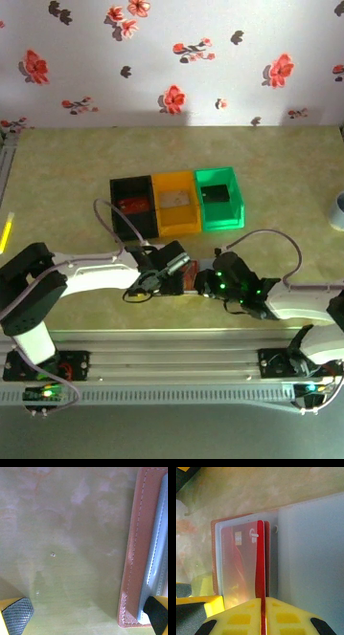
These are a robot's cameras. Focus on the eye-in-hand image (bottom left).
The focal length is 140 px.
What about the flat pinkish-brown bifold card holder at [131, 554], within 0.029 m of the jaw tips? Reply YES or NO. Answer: NO
